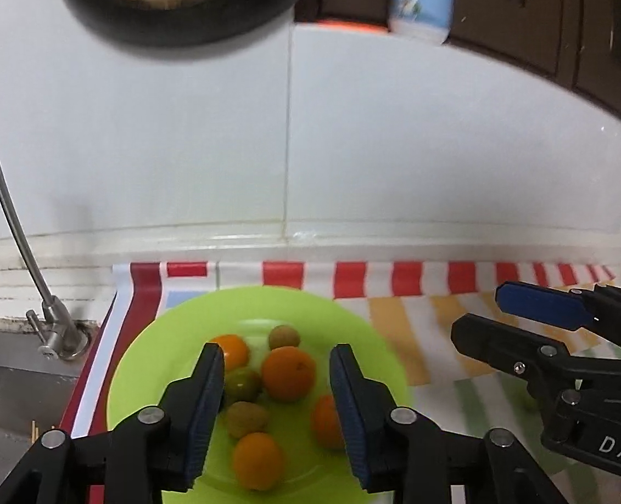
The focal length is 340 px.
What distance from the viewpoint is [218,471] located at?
0.174 m

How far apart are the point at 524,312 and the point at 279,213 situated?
0.759ft

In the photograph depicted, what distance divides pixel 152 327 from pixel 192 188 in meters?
0.129

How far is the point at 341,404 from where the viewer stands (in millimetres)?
96

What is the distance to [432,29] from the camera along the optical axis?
0.241m

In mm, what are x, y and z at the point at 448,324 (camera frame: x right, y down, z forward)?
(138, 70, 309)

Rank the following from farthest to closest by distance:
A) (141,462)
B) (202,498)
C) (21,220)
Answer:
(21,220), (202,498), (141,462)

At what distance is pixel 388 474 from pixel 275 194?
268 millimetres

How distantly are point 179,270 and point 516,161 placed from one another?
14.99 inches

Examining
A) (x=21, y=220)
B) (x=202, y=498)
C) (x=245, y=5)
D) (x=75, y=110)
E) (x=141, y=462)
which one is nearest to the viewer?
(x=141, y=462)

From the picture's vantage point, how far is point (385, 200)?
32.8cm

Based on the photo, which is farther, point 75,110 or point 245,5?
point 75,110

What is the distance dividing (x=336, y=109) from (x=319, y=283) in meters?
0.166

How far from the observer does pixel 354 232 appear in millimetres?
343

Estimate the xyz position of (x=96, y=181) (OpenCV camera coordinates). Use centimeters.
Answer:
(-19.8, -6.9, 26.6)

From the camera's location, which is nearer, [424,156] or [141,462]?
[141,462]

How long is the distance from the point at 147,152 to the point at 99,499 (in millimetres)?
278

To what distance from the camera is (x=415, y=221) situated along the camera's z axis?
34.8cm

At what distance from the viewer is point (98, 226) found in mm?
292

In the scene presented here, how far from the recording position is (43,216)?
0.271 meters

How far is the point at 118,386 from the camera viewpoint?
0.201m

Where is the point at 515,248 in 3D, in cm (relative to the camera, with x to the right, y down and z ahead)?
(26.1, -0.8, 37.2)

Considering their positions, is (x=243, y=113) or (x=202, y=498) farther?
(x=243, y=113)
